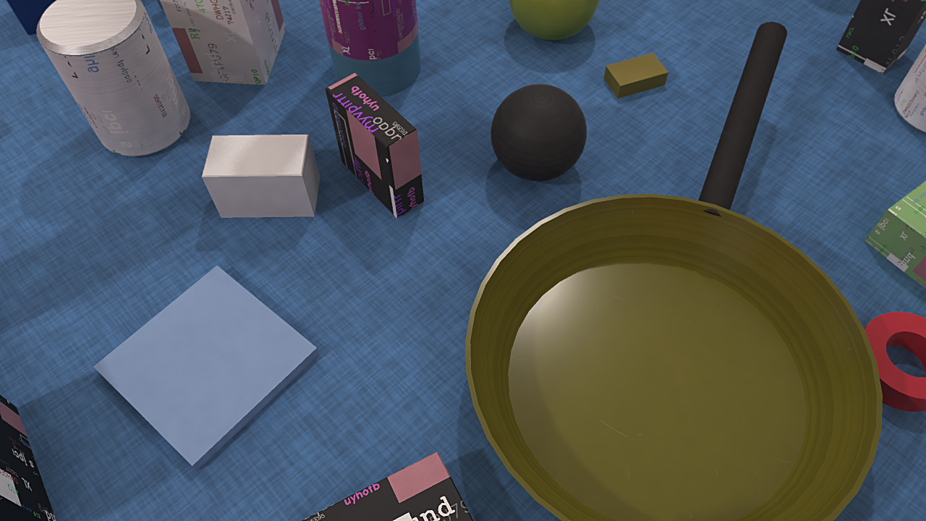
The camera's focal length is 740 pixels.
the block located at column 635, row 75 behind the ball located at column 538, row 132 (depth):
9.9 centimeters.
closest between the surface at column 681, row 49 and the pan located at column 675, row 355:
The pan located at column 675, row 355.
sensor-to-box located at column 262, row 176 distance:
51.3 centimeters.
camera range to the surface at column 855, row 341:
44.1 centimeters.
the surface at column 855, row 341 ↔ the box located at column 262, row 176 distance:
39.7 centimeters.
